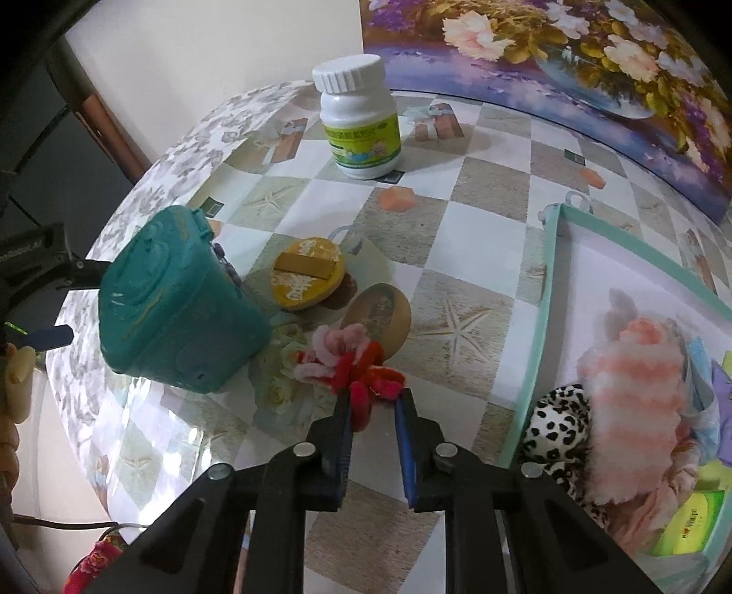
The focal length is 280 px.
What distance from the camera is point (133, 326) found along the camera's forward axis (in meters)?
0.087

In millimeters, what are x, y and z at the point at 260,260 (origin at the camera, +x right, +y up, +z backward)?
(-83, 47, -197)

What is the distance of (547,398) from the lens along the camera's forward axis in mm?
116

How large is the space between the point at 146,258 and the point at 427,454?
0.468ft

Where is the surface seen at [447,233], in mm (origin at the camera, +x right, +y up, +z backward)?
(52, 61, -180)

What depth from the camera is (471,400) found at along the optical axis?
0.455ft

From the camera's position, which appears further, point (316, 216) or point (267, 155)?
point (267, 155)

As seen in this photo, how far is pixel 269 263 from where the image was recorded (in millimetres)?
195

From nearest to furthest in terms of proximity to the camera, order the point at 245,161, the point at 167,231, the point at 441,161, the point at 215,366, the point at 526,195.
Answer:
the point at 167,231
the point at 215,366
the point at 526,195
the point at 441,161
the point at 245,161

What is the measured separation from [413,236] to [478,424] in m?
0.126

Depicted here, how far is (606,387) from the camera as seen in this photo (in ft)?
0.292

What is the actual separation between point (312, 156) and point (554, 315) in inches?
9.99

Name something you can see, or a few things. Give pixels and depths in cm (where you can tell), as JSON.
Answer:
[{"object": "teal plastic box", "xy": [174, 306], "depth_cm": 9.3}, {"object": "flower painting", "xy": [572, 60]}, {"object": "white pill bottle", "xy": [359, 119], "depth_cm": 15.6}, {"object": "pink striped plush", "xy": [636, 393]}, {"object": "mint-rimmed tray", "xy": [532, 365]}, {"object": "yellow round lid", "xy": [306, 280], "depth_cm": 16.2}]

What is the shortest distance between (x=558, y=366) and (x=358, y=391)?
11.3 cm

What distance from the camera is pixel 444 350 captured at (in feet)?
0.496

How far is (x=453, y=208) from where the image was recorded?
18.8cm

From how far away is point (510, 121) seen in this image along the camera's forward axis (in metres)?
0.227

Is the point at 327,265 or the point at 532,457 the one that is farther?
the point at 327,265
